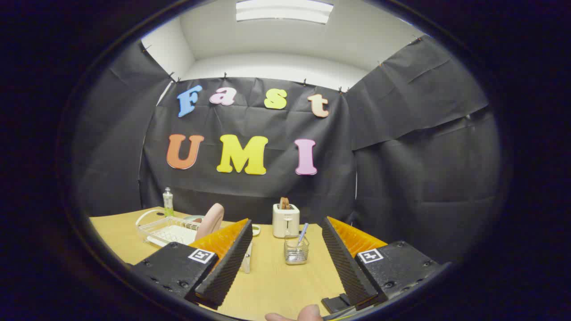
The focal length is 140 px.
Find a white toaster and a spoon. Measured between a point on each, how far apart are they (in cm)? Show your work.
White toaster: pixel (285, 220), depth ≈ 61.1 cm
Spoon: pixel (303, 232), depth ≈ 42.5 cm
Offset in the image plane ≈ 7.4 cm
Depth offset = 61.1 − 42.5 = 18.6 cm
Distance = √(offset in the image plane² + depth offset²) = √(7.4² + 18.6²) = 20.0 cm
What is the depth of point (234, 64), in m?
1.294
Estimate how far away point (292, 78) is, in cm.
126.7
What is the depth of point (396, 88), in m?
0.607
